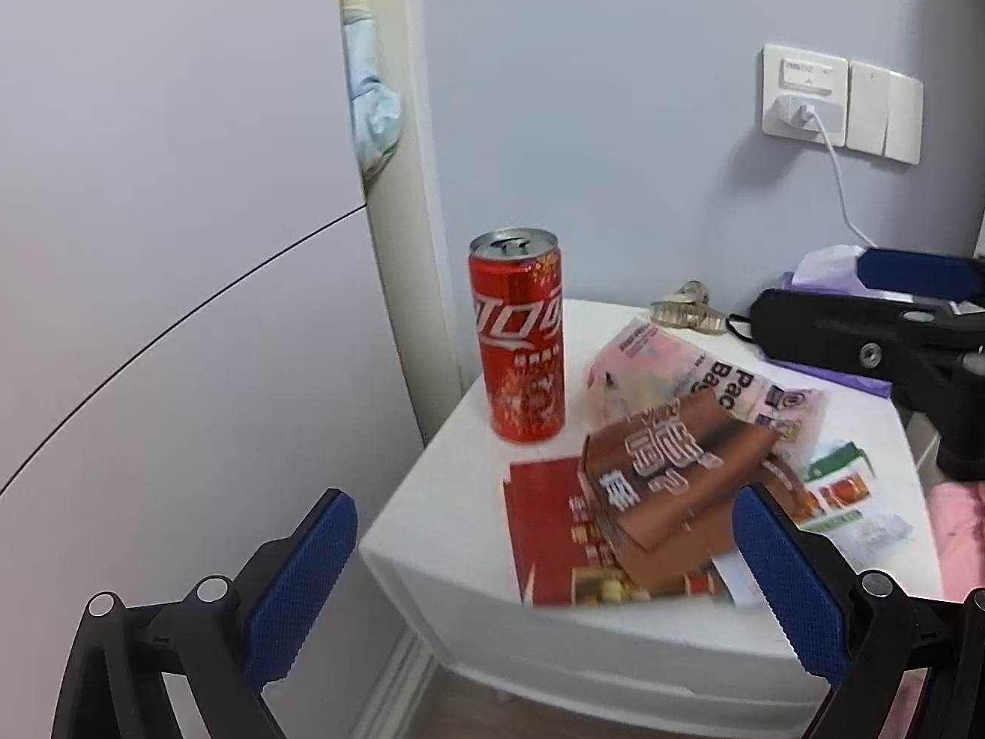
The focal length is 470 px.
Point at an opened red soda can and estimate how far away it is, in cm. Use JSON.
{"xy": [519, 339], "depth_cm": 28.5}
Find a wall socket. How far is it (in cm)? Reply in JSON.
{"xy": [809, 86], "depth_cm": 31.7}
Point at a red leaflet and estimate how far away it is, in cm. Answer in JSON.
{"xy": [547, 518], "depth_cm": 27.8}
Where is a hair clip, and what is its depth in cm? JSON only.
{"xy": [687, 311], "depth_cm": 44.6}
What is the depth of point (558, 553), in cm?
25.5
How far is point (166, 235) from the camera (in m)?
0.226
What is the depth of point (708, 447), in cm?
30.5
